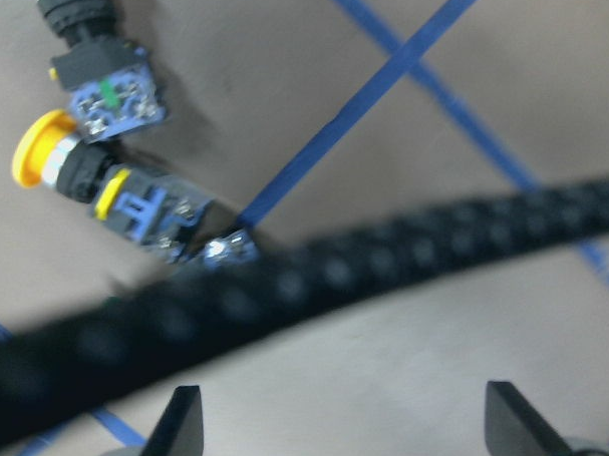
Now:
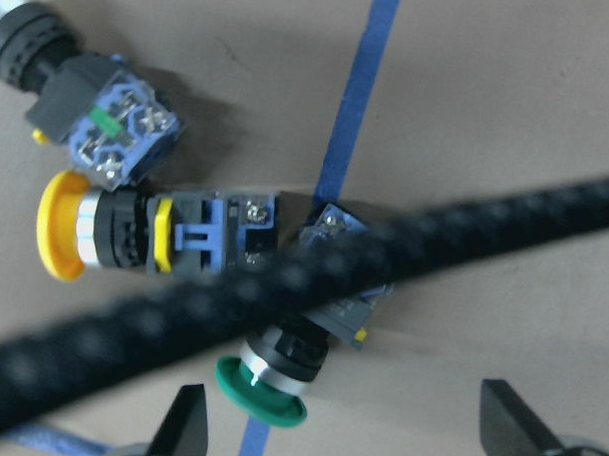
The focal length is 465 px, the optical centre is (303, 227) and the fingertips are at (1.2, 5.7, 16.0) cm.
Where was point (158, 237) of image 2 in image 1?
[106, 194]
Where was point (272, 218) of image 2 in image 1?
[196, 219]
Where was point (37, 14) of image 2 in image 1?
out of view
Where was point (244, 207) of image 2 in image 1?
[179, 203]
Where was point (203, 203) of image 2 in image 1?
[150, 187]
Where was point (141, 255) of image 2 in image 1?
[89, 197]
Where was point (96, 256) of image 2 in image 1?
[55, 181]
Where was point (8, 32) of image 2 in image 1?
out of view
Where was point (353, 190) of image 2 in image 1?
[269, 225]
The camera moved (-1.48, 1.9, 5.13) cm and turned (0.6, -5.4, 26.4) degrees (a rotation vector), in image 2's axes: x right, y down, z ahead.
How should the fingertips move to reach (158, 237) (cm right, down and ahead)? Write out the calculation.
Same point in image 1: (106, 194)
Lens distortion: small
Without the rotation = (106, 194) rotated by (-0.6, 5.4, -26.4) degrees = (161, 278)
Disparity in y = 278 - 237 = 41 px
Pixels from centre = 278 - 227 = 51 px
Depth = (focal length · move down - pixels from centre · move ahead) / disparity = (465 · 1.9 - 51 · 5.13) / 41 = (883.5 - 261.63) / 41 = 621.87 / 41 = 15.2 cm
Right of the camera = (x - centre x) · depth / focal length = (158 - 303) · 15.2 / 465 = -4.7 cm
Down from the camera = (y - centre y) · depth / focal length = (237 - 227) · 15.2 / 465 = 0.3 cm
From the fingertips = (right, down, depth) - fingertips = (-4.7, 0.3, 15.2) - (1.2, 5.7, 16.0) = (-5.9, -5.4, -0.8) cm
Would the fingertips close on that exact spot? no
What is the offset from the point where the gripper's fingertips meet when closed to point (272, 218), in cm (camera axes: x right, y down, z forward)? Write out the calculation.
Same point in image 1: (196, 219)
Lens distortion: small
Without the rotation = (196, 219) rotated by (-0.6, 5.4, -26.4) degrees = (248, 262)
Disparity in y = 262 - 218 = 44 px
Pixels from centre = 262 - 227 = 35 px
Depth = (focal length · move down - pixels from centre · move ahead) / disparity = (465 · 1.9 - 35 · 5.13) / 44 = (883.5 - 179.55) / 44 = 703.95 / 44 = 16.0 cm
Right of the camera = (x - centre x) · depth / focal length = (272 - 303) · 16.0 / 465 = -1.1 cm
Down from the camera = (y - centre y) · depth / focal length = (218 - 227) · 16.0 / 465 = -0.3 cm
From the fingertips = (right, down, depth) - fingertips = (-1.1, -0.3, 16.0) - (1.2, 5.7, 16.0) = (-2.3, -6.0, 0.0) cm
Would the fingertips close on that exact spot? no
